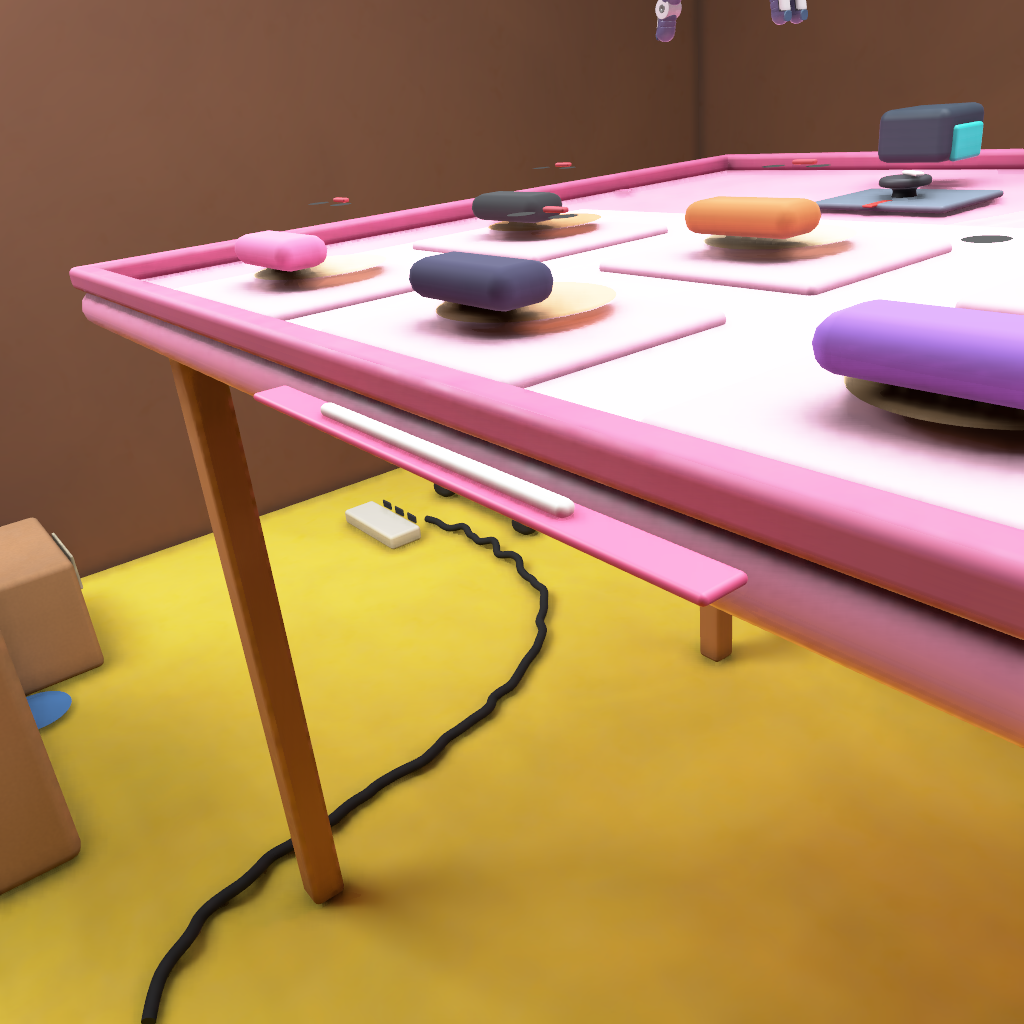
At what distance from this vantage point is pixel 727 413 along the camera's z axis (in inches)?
12.94

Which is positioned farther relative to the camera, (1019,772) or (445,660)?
(445,660)

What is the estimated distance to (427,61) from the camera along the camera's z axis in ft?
7.258

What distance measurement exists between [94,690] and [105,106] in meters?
1.147

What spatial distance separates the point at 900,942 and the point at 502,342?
2.960 ft

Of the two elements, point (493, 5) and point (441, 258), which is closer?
point (441, 258)

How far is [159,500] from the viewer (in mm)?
2108

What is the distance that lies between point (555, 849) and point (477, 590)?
71.4 centimetres

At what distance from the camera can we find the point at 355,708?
1.503 meters

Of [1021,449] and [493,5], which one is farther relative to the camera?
[493,5]

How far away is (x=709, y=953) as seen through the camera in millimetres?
1021

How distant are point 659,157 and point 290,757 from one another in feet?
7.511

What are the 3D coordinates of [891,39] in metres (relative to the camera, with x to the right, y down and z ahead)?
(0.946, -1.177, 2.272)

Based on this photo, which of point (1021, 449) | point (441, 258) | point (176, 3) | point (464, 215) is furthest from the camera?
point (176, 3)

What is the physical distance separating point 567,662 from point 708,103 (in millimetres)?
1978

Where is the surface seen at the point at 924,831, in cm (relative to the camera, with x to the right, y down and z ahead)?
(52.1, 40.4, 115.2)

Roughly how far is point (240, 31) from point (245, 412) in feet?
2.693

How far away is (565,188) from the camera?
1.117 m

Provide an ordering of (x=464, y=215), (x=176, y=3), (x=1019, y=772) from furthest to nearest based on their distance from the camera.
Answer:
(x=176, y=3), (x=1019, y=772), (x=464, y=215)

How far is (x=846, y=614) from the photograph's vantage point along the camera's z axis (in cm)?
24.2

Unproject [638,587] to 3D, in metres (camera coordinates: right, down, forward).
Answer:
(0.247, 0.147, 1.777)

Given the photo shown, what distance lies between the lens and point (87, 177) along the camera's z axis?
6.024 ft

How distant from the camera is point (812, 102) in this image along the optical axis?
249.3 centimetres
